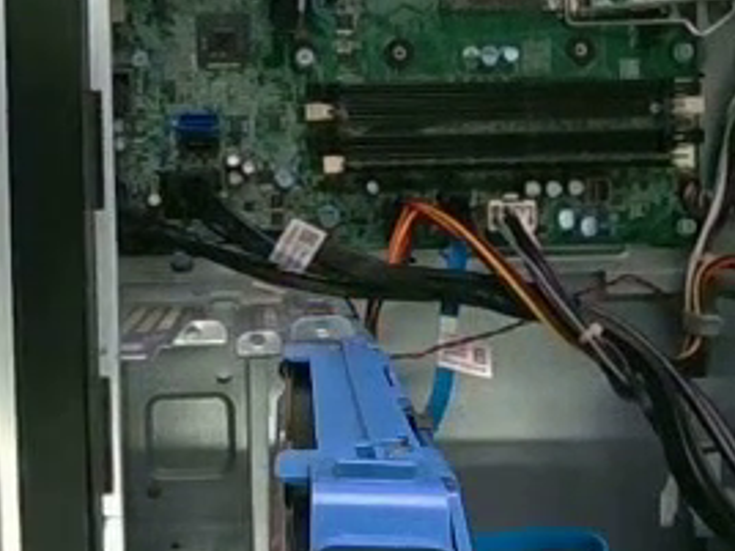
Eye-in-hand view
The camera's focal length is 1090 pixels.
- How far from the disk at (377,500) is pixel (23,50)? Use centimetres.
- 19.0 centimetres.
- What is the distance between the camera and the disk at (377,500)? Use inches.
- 5.1 inches.
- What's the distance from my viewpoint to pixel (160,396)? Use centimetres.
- 45.6 centimetres.
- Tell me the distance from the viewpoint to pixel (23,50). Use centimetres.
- 27.5 centimetres.
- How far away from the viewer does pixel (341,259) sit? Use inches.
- 14.9 inches.
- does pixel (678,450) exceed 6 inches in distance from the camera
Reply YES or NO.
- YES.
